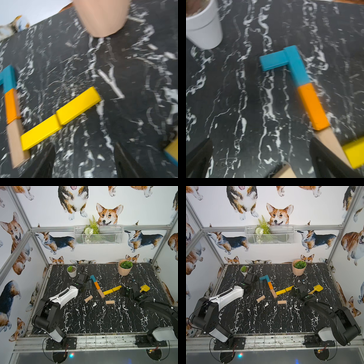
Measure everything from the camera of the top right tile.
**Question:** quick check: the teal neck bar at <297, 66> left or right of the tool tip
Tell me briefly.
**Answer:** Right, no doubt.

**Question:** What's the camera's distance to the teal neck bar at <297, 66> in mm? Roughly is fine. Tell me briefly.
**Answer:** Maybe 217 millimetres.

**Question:** Does the robot need to move its hand up or down, as its camera sees things, to point at the teal neck bar at <297, 66>? Tell me briefly.
**Answer:** Should be up.

